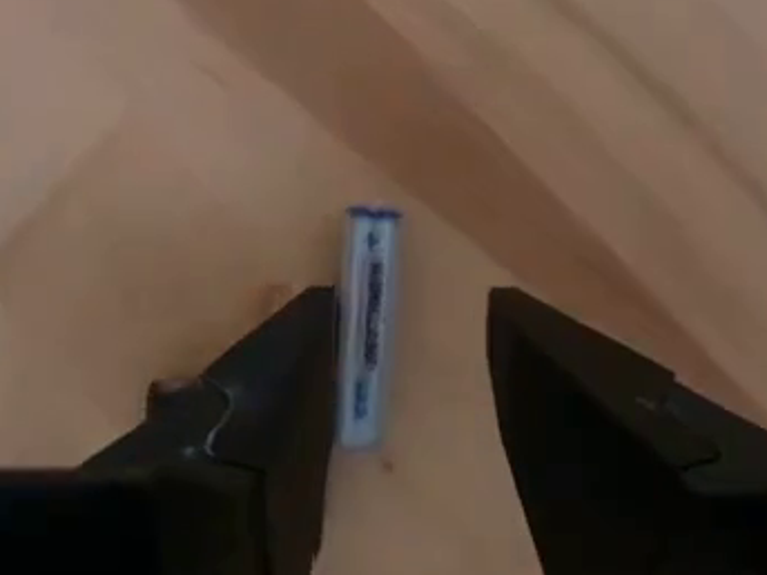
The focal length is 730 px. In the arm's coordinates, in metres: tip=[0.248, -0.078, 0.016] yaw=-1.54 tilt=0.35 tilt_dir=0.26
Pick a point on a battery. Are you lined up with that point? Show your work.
Battery: pixel (369, 328)
Where the gripper would land: (407, 289)
Error right in the image ≈ -0.007 m
Error up in the image ≈ -0.007 m
Image right, in the arm's axes = (cos(yaw), sin(yaw)) = (cos(-1.54), sin(-1.54)) = (0.031, -1.000)
Image up, in the arm's axes = (-sin(yaw), cos(yaw)) = (1.000, 0.031)
Move = error right · image right + error up · image up = -0.007 · (0.031, -1.000) + (-0.007) · (1.000, 0.031) = (-0.007, 0.007) m
New position = tip + move = (0.248, -0.078) + (-0.007, 0.007) = (0.241, -0.071) m
Distance to move = √((-0.007)² + 0.007²) = 0.010 m
Lined up (within 0.02 m)? 0.010 < 0.02, so yes
